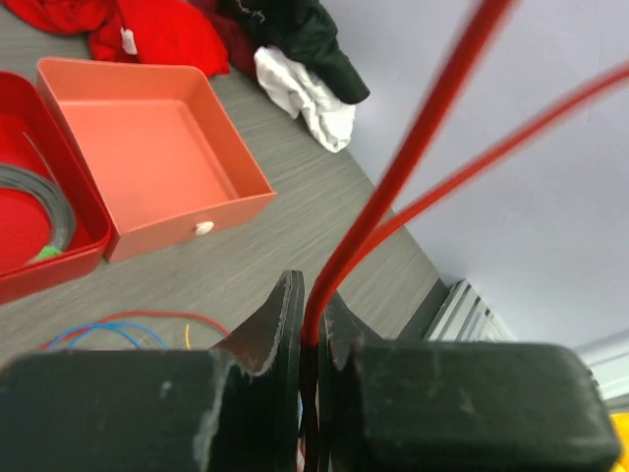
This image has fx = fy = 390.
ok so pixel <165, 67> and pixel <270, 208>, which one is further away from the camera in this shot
pixel <270, 208>
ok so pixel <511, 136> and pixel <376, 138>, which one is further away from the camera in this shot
pixel <376, 138>
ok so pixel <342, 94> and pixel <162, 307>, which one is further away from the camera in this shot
pixel <342, 94>
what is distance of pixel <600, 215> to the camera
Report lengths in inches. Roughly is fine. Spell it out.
twenty-two inches
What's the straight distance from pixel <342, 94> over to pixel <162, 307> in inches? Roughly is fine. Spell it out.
sixteen inches
